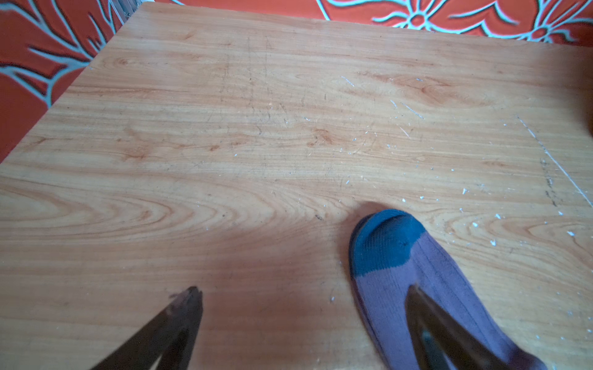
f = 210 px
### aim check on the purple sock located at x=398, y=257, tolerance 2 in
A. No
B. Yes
A.

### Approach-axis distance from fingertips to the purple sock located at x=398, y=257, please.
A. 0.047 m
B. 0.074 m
A.

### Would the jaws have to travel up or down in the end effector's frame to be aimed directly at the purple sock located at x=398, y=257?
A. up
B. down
B.

